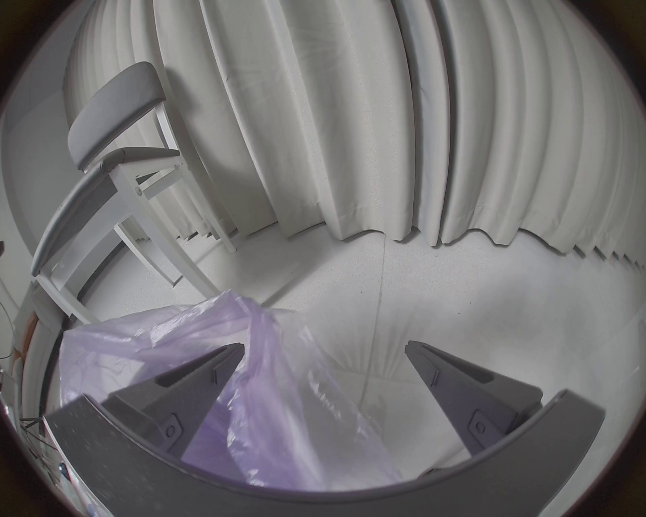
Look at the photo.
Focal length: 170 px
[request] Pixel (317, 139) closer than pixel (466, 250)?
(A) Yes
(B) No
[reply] A
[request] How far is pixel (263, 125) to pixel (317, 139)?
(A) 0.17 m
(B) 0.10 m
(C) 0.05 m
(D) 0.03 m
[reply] A
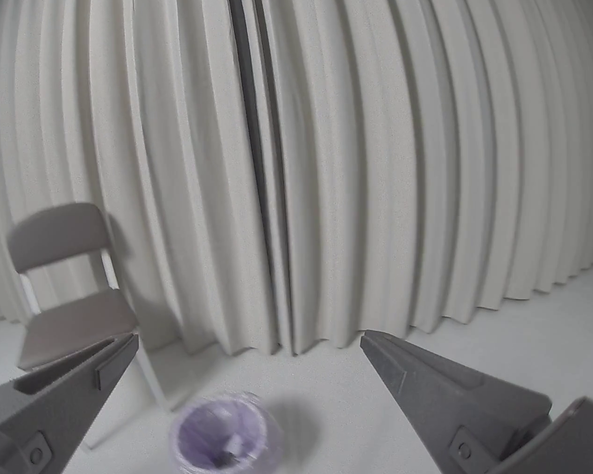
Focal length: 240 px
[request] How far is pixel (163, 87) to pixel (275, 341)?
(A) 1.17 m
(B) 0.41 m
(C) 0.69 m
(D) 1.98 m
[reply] A
